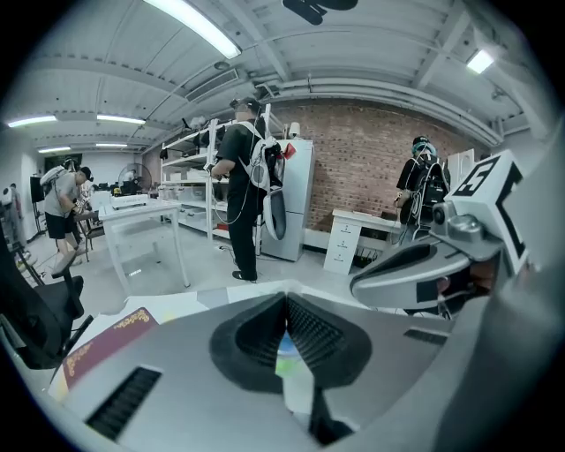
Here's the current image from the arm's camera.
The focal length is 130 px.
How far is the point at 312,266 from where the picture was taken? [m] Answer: 1.72 metres
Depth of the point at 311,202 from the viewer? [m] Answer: 2.05 metres
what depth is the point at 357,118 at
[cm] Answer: 148 centimetres
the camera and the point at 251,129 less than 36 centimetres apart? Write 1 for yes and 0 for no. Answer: 0
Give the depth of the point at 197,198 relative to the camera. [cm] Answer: 232 centimetres
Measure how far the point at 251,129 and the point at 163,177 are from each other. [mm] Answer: 3142 millimetres
